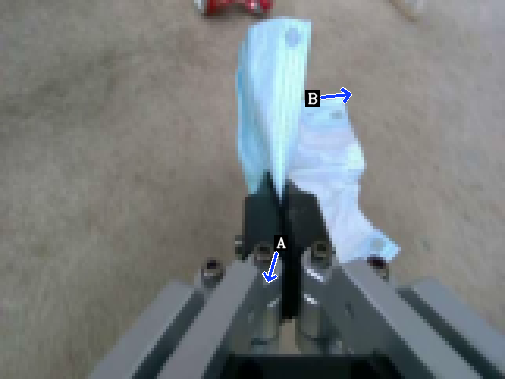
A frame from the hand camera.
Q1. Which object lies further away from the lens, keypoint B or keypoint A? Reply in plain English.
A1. That's keypoint B.

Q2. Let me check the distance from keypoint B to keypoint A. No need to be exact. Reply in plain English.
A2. The distance is about 13 inches.

